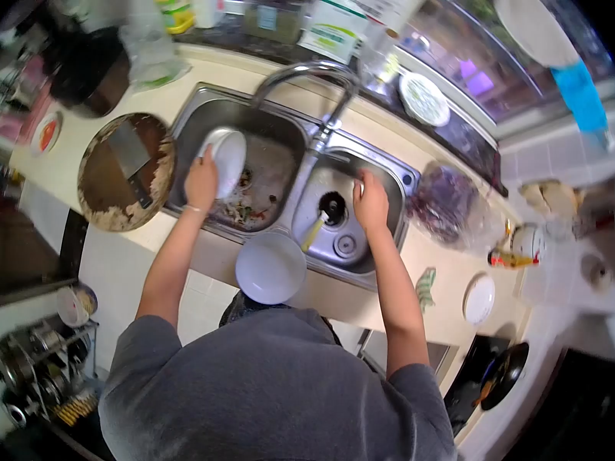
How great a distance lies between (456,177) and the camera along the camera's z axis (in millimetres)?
616

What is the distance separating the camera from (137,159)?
1.543 ft

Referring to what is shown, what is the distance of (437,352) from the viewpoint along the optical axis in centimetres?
81.8

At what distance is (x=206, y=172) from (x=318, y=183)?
411 millimetres

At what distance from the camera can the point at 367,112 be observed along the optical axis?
0.619 meters

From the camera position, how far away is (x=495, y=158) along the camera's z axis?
2.089ft

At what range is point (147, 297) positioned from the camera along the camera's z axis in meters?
0.310

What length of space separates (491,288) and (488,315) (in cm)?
13.7

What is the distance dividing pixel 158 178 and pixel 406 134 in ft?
2.287

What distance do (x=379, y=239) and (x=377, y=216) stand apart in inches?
1.90

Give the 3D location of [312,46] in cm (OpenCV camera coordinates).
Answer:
(2.2, -49.3, 49.3)

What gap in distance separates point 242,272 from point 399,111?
22.84 inches

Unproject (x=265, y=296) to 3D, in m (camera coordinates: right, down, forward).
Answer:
(-0.094, 0.147, 0.512)

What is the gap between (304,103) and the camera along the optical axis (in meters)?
0.606

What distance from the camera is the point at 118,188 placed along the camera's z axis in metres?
0.459

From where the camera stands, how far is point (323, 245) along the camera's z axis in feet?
2.579

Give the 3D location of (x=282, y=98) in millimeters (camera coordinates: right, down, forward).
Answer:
(-66, -374, 594)
